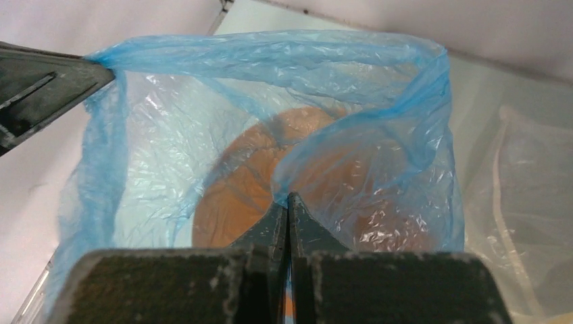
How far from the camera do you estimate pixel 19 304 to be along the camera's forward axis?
717 mm

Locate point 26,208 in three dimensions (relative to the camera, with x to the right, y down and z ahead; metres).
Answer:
(-0.552, 0.097, 0.607)

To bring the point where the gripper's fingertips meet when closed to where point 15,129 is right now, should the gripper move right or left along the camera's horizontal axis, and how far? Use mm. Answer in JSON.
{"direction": "left", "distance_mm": 192}

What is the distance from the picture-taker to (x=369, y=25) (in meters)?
0.554

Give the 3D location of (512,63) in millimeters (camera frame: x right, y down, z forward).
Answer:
(350, -155, 451)

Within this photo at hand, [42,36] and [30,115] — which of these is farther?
[42,36]

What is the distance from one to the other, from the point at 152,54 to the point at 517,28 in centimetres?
46.3

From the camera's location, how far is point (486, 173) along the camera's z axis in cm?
36.8

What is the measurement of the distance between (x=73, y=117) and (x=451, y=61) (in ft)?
2.363

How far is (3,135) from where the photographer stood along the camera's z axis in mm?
200

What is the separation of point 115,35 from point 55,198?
1.260 ft

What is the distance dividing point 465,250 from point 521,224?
0.069 m

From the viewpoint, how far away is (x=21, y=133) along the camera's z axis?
8.13 inches

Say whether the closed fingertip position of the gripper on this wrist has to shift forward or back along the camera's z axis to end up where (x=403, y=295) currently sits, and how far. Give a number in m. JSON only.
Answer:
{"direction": "back", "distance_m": 0.118}

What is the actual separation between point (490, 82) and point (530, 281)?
0.299 meters

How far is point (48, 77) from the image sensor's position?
205mm

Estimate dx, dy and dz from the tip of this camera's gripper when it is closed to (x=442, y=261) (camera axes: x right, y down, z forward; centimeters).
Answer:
(2.0, -0.5, -11.6)

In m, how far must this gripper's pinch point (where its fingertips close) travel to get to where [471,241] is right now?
0.315

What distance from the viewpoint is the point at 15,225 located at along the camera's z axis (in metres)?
0.609

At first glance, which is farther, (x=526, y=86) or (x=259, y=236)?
(x=526, y=86)

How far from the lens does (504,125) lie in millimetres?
393

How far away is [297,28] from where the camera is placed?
0.618 metres

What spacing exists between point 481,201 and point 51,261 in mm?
918

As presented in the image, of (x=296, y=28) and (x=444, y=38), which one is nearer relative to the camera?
(x=444, y=38)

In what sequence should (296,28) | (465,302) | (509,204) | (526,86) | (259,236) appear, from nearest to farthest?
(465,302), (259,236), (509,204), (526,86), (296,28)

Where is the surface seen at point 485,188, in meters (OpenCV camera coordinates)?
(0.244, 0.033, 0.358)

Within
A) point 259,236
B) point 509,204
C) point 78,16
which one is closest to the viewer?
point 259,236
